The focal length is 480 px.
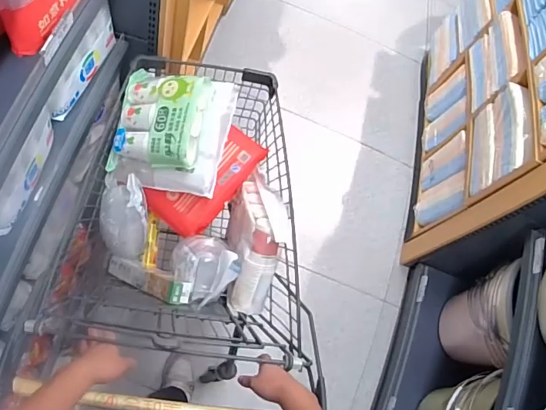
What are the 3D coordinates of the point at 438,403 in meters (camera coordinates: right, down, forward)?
(0.604, 0.648, 1.465)

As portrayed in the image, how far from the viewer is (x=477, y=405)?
49.99 inches

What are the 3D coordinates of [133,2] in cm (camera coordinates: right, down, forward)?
(-29.8, -47.7, 100.2)

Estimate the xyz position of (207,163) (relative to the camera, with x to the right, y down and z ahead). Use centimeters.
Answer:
(-15.3, -9.6, 110.3)

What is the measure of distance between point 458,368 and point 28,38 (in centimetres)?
181.8

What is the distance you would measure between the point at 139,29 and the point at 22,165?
482 mm

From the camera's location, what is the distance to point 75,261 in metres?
1.344

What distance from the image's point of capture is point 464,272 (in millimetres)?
1683

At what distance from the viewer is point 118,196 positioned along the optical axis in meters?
1.061

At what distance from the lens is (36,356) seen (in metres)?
1.213

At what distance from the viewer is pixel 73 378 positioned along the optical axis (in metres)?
0.580

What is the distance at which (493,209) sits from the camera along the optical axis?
1.376m

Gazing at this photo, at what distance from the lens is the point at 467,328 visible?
1570 millimetres

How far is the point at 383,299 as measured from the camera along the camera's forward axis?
6.230ft

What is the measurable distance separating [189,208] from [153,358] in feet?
2.236

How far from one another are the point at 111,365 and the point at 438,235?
134.7cm
